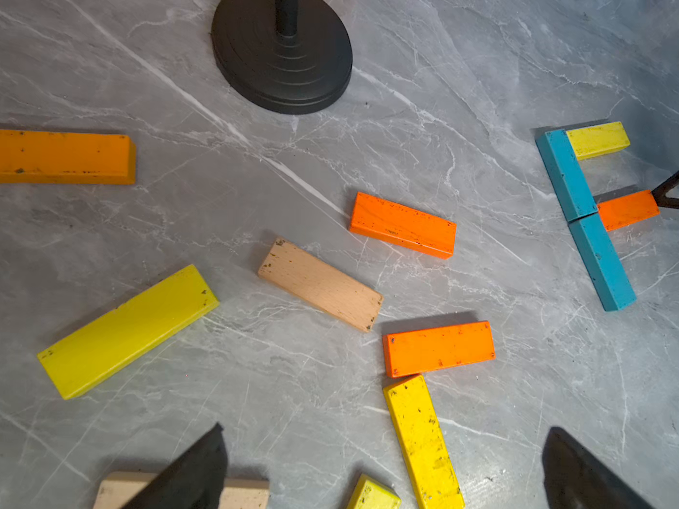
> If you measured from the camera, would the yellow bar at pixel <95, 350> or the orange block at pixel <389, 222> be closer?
The yellow bar is nearer the lens.
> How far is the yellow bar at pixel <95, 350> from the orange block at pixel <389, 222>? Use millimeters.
The distance is about 202 millimeters.
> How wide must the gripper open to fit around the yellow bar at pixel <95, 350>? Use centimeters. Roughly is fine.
Close to 3 centimeters.
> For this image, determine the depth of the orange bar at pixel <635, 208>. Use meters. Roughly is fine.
Depth: 0.35 meters.
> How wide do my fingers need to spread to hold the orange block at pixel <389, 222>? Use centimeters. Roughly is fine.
Probably around 3 centimeters.
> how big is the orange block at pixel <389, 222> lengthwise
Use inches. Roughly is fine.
Best guess, 3 inches.
